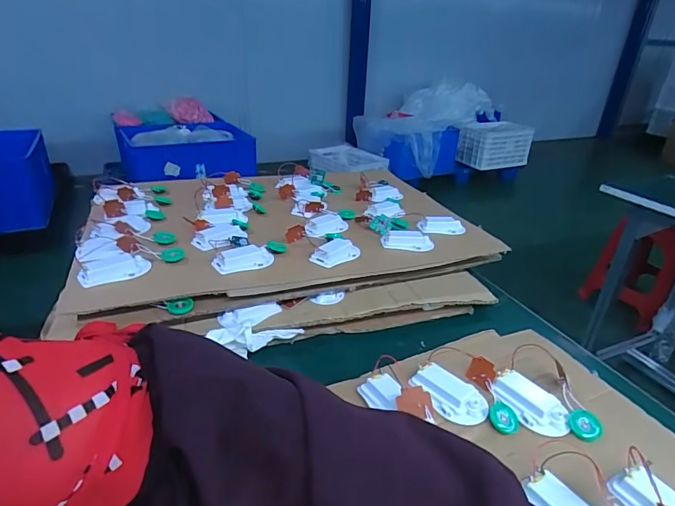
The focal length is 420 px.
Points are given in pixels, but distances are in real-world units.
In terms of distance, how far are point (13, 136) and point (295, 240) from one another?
6.342ft

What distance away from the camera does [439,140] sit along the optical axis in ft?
9.228

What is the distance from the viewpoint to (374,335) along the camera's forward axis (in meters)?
0.583

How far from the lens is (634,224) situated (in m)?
1.207

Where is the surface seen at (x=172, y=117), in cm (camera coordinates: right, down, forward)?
(-97.0, -79.6, 250.3)

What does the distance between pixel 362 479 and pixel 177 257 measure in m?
0.425

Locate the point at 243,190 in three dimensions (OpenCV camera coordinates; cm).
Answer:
(-17.0, -11.4, 77.2)

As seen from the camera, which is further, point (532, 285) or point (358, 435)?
point (532, 285)

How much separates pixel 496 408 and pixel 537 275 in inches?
68.46

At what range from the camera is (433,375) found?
1.444 ft

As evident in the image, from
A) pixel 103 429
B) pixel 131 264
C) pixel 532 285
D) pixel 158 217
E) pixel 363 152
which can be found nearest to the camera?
pixel 103 429

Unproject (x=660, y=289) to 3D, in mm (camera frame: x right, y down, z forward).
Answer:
(1261, 142, 1660)

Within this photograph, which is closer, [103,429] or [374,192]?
[103,429]

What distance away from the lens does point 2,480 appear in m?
0.168

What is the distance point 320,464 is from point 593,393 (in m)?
0.418

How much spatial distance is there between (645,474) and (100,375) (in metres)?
0.406

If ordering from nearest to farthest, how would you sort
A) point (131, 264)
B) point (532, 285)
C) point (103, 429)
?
point (103, 429), point (131, 264), point (532, 285)

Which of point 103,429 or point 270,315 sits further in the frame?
point 270,315

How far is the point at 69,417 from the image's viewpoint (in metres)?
0.185

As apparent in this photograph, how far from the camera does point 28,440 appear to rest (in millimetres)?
173

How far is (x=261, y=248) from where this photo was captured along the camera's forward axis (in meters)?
0.572

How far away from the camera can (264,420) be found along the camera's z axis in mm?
213
